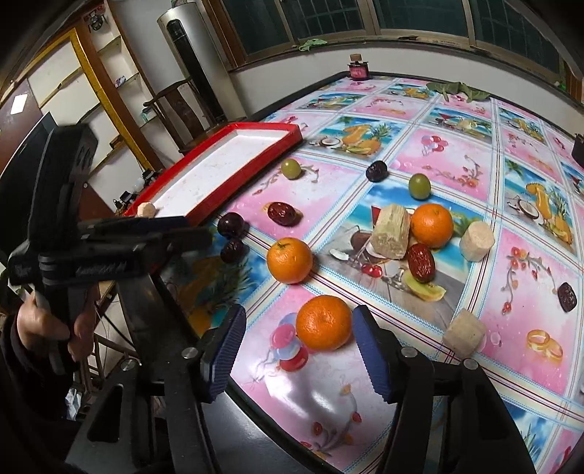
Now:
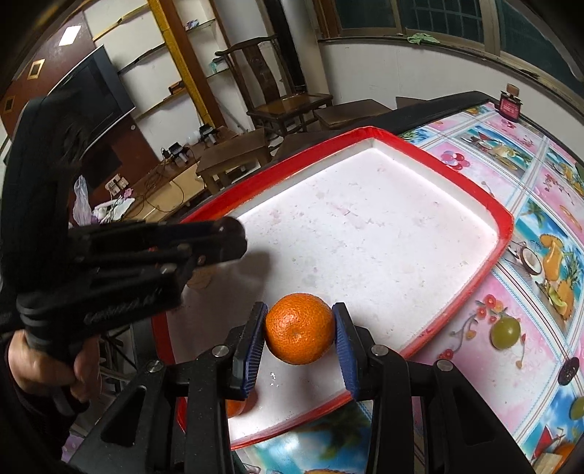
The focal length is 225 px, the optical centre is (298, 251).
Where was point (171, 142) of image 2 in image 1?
[121, 192]
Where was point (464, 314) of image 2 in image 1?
[270, 175]
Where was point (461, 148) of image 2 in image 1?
[297, 112]
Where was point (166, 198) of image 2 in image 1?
hidden
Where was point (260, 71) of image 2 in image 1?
[183, 112]
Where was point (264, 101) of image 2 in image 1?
[191, 137]
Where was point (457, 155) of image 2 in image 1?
[290, 117]
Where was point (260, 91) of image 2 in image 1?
[186, 130]
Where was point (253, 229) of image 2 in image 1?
[175, 190]
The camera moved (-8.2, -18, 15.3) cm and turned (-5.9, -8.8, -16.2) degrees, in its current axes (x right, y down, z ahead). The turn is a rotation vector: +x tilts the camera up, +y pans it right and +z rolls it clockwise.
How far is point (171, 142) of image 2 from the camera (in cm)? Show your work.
Same point in image 1: (121, 192)
Lens distortion: too large to triangulate
Depth ≈ 151.7 cm
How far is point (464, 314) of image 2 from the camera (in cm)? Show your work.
Same point in image 1: (270, 175)
Lens distortion: too large to triangulate
Depth ≈ 12.8 cm
